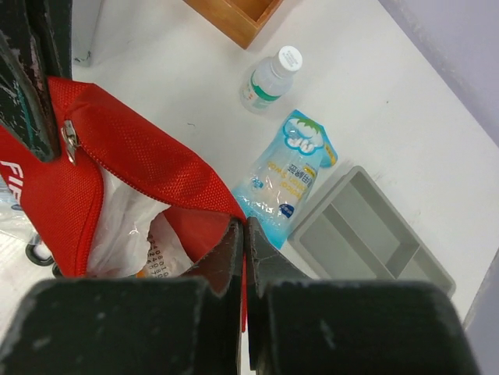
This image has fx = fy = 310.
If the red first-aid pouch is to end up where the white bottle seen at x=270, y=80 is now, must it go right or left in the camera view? right
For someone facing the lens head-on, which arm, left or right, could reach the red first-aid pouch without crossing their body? right
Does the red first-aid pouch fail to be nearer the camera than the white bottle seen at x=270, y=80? no
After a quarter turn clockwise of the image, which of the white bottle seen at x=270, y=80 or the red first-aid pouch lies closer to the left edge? the red first-aid pouch
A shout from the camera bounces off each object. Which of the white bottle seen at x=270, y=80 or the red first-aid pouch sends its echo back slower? the white bottle
